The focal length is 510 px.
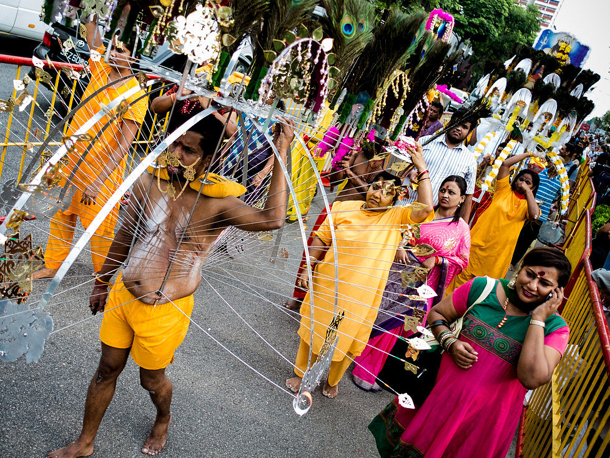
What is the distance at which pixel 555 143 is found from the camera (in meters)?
6.65

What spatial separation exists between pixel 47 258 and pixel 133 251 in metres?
1.84

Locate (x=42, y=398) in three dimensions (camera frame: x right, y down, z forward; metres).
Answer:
(-1.44, 0.93, 2.76)

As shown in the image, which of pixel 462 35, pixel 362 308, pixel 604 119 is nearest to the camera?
pixel 362 308

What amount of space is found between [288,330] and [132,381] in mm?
1653

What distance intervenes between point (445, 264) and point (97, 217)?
2.96 m

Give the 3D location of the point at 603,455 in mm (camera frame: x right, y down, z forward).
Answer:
(1931, 1467, 3307)

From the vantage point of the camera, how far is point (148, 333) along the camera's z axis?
2338 mm

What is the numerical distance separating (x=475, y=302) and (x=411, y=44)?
1.39 m

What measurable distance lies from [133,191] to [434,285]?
2.57m

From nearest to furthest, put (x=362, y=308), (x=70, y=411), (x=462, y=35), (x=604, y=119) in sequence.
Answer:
(x=70, y=411) → (x=362, y=308) → (x=462, y=35) → (x=604, y=119)

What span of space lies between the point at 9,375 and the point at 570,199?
10307 millimetres

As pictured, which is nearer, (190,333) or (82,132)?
(82,132)

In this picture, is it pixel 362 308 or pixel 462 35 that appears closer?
pixel 362 308

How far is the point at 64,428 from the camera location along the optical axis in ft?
8.62

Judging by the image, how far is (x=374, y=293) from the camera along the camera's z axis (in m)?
3.52

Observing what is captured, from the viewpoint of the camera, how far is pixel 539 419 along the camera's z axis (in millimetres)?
3657

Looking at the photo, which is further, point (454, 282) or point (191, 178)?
point (454, 282)

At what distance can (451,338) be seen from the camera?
2687 millimetres

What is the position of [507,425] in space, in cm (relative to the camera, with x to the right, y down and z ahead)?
(106, 103, 266)

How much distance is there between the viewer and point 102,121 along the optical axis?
11.5 ft

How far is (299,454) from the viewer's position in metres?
3.10

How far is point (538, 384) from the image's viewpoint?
2.42 metres
